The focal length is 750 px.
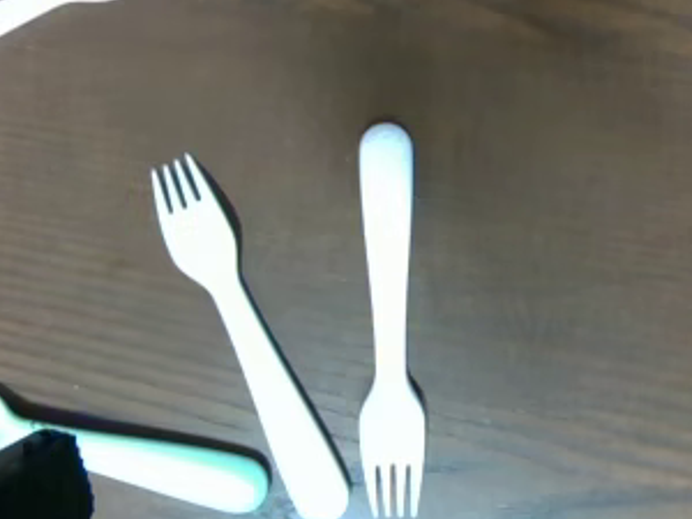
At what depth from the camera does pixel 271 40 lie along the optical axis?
1.051ft

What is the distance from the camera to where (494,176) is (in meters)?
0.310

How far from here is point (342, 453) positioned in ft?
1.022

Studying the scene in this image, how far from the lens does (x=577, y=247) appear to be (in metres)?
0.305

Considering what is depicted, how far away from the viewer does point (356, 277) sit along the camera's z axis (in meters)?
0.313

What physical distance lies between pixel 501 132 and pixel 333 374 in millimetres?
123

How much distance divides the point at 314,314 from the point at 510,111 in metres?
0.118

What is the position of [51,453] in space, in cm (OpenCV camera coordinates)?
(-3.5, 2.3, 9.6)

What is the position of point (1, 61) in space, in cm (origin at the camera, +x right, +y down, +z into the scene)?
(-14.6, -8.5, 33.0)

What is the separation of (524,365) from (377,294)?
0.221ft

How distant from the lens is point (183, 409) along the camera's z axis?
0.318m

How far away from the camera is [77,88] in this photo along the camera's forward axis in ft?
1.073

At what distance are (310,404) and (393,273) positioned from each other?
6.3cm

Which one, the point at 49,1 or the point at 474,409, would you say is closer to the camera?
the point at 474,409

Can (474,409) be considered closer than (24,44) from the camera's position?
Yes

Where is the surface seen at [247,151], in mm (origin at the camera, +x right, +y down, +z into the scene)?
(-40, -46, 319)

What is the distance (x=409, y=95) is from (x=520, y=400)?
0.135 meters

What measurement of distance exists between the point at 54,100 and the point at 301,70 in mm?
105

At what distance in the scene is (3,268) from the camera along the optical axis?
32.7 cm

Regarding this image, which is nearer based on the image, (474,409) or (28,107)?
(474,409)

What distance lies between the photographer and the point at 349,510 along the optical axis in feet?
1.019
